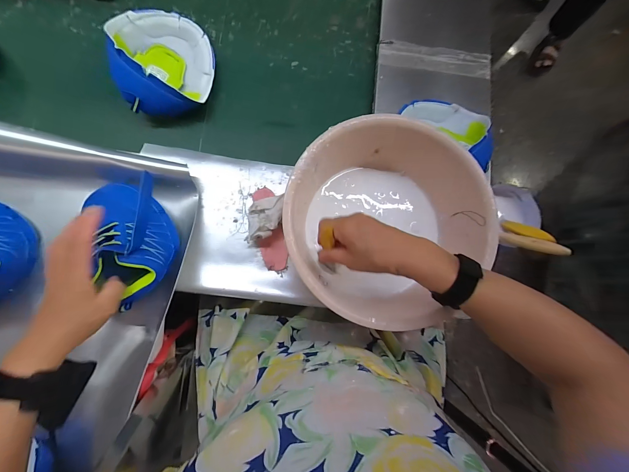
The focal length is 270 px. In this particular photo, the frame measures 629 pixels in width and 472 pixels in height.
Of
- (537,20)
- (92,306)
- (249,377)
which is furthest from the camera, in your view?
(537,20)

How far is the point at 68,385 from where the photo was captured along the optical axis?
321 mm

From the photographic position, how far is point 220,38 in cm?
58.8

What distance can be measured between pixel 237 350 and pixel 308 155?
35.2 centimetres

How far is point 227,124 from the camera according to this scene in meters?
0.561

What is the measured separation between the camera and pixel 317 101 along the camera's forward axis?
0.572 metres

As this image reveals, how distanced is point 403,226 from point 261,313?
0.320m

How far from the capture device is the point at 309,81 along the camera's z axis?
1.918 ft

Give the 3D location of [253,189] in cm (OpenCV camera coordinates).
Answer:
(-11.4, -8.6, 51.0)

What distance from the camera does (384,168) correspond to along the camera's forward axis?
51.6 cm

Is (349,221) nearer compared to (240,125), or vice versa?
(349,221)

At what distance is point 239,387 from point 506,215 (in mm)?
558

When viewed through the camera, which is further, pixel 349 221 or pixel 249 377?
pixel 249 377

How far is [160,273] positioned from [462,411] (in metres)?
0.907

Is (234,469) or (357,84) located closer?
(234,469)

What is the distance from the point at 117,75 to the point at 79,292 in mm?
379

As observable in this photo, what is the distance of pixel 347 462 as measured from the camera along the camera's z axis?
0.211 meters

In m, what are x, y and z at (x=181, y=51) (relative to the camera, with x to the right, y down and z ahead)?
(-0.273, -0.379, 0.564)

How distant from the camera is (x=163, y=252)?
0.431m

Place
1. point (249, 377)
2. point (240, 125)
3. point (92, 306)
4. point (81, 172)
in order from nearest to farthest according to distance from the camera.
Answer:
point (92, 306), point (249, 377), point (81, 172), point (240, 125)

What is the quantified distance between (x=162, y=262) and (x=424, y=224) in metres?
0.453

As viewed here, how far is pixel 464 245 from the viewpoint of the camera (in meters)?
0.444

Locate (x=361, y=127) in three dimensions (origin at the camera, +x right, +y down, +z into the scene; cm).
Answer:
(7.1, -16.4, 41.4)
